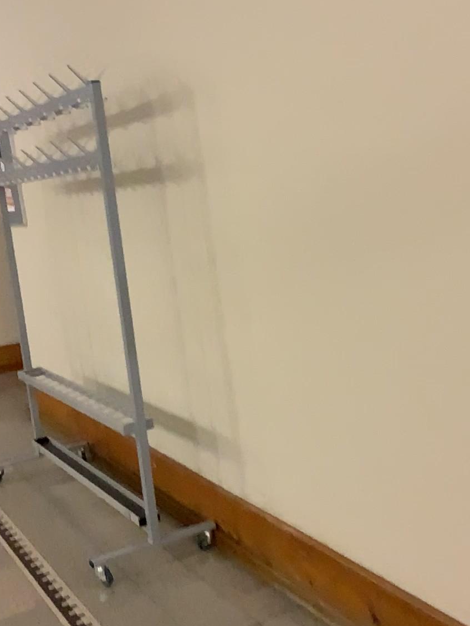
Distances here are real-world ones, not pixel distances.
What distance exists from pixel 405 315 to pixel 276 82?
787mm

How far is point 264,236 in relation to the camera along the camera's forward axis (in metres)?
2.72

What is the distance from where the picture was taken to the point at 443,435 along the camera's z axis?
2135 millimetres

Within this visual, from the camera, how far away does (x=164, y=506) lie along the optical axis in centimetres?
358

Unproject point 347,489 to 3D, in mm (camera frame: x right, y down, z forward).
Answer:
(324, 508, 2556)

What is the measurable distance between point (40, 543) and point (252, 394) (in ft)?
3.85

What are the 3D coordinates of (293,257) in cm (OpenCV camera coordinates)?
(17, -16, 259)

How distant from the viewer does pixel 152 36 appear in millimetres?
3153

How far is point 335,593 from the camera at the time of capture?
2.65 m

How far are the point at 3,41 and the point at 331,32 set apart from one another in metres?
3.06

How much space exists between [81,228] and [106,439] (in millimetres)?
1056

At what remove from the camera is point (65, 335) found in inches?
188

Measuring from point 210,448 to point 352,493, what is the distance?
0.94m

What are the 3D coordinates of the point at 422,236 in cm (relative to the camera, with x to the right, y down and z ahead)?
(44, -18, 206)

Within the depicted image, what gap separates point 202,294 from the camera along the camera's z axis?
3208mm

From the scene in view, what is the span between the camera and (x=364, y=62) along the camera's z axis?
83.5 inches

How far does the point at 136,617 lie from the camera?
2848mm
